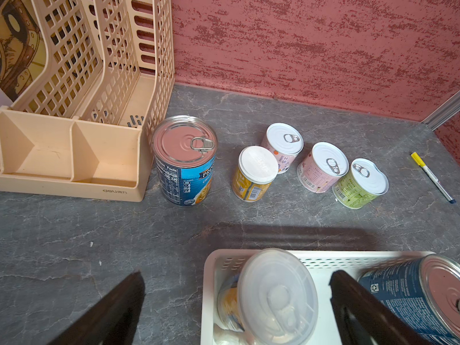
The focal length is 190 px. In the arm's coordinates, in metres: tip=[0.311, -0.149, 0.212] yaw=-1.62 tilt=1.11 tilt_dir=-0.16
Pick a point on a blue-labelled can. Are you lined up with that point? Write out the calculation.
Blue-labelled can: pixel (396, 284)
Going straight down, the gripper lands at: (209, 300)
Gap right in the picture: about 0.231 m
Gap up in the picture: about 0.018 m
Picture right, in the arm's axes = (cos(yaw), sin(yaw)) = (cos(-1.62), sin(-1.62)) = (-0.049, -0.999)
Picture up, in the arm's axes = (-sin(yaw), cos(yaw)) = (0.999, -0.049)
Move = gap right * picture right + gap up * picture up = 0.231 * (-0.049, -0.999) + 0.018 * (0.999, -0.049) = (0.007, -0.232) m
New position = tip + move = (0.311, -0.149) + (0.007, -0.232) = (0.318, -0.381) m
Length of the move = sqrt(0.007^2 + (-0.232)^2) = 0.232 m
Lined up (within 0.02 m)? 0.232 >= 0.02, so no
